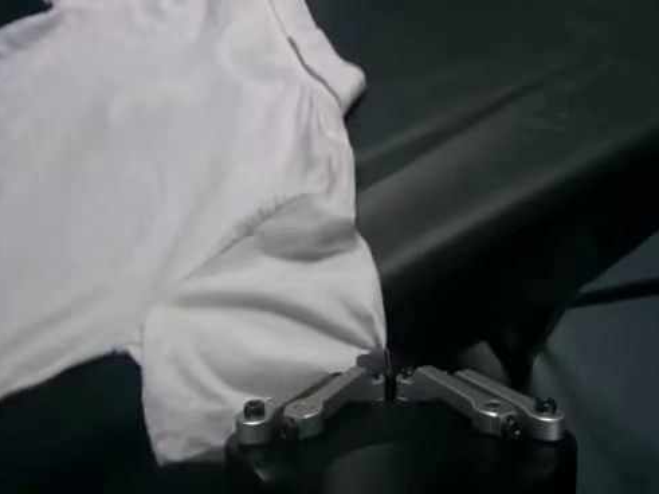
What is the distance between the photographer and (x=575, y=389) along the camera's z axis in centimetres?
96.8

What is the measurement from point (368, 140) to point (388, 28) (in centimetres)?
14.6

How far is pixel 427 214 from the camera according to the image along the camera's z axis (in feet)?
1.008

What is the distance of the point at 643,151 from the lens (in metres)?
0.312

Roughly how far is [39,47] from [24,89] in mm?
71

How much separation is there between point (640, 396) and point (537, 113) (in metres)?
0.924

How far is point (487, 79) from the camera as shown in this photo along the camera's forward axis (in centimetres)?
36.4

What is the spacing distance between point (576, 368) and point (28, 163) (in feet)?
3.575

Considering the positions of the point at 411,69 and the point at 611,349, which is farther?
the point at 611,349

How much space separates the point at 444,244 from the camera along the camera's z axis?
0.967ft

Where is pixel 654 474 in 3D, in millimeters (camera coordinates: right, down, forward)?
(677, 474, 855)

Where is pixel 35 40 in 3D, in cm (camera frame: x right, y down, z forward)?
(-33.0, -23.2, 52.5)

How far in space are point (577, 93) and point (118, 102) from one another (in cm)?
40.9

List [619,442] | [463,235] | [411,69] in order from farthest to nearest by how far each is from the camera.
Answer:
1. [619,442]
2. [411,69]
3. [463,235]

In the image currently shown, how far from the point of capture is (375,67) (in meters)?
0.401

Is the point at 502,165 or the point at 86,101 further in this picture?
the point at 86,101

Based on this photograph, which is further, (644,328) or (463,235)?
(644,328)

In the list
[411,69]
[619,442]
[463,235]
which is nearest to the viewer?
[463,235]

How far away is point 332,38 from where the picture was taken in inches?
17.18

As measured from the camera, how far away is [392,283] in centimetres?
28.8

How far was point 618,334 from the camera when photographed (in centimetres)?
101.3

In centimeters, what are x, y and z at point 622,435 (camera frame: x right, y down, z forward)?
(64.0, 41.2, 90.4)

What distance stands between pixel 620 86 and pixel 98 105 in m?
0.463
